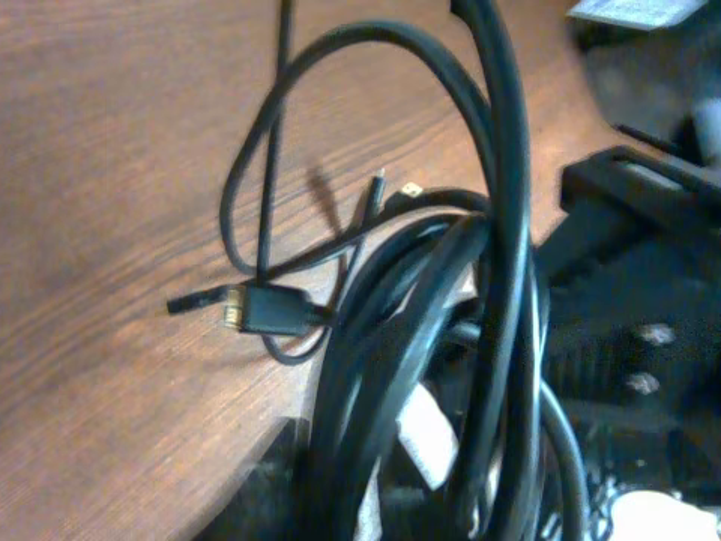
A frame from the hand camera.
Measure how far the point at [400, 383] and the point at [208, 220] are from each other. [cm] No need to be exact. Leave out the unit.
25
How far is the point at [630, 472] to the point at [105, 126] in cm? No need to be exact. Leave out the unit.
51
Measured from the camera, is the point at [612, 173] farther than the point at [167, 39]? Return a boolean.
False
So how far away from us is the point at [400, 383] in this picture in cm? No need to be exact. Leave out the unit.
8
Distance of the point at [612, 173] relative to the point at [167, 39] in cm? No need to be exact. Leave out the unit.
29
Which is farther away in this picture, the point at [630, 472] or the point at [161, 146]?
point at [630, 472]
